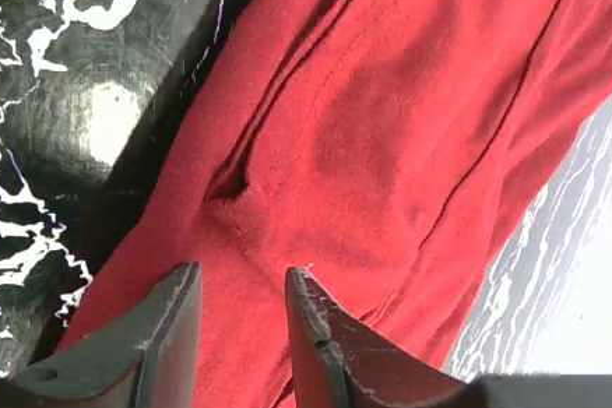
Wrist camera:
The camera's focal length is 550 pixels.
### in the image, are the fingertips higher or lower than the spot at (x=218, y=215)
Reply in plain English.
In the image, the fingertips appear lower than the spot at (x=218, y=215).

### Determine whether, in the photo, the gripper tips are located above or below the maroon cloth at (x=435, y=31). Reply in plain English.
In the photo, the gripper tips are below the maroon cloth at (x=435, y=31).

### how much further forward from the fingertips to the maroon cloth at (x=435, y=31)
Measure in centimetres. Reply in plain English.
Close to 7.6 cm.

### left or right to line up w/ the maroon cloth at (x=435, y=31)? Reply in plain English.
Should be right.

